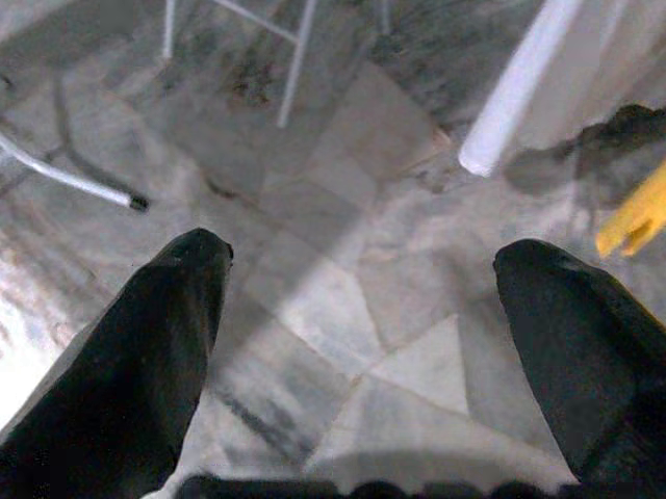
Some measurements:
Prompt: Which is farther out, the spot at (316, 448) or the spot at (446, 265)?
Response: That would be the spot at (446, 265).

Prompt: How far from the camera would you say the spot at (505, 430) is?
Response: I'd say 0.667 m.

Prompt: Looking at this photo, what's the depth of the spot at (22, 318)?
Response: 0.778 m.

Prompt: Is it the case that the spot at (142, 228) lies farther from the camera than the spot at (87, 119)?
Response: no

